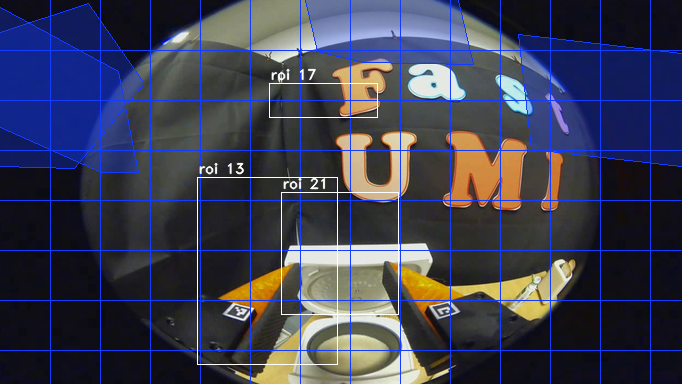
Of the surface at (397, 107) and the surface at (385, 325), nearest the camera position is the surface at (385, 325).
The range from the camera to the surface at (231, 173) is 547 mm.
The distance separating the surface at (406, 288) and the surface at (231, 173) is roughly 657 mm.
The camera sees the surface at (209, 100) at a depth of 416 mm.
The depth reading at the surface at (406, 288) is 95 mm.
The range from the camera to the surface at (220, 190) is 501 mm.
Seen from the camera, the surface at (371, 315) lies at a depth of 303 mm.
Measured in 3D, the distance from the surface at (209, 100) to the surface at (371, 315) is 920 mm.
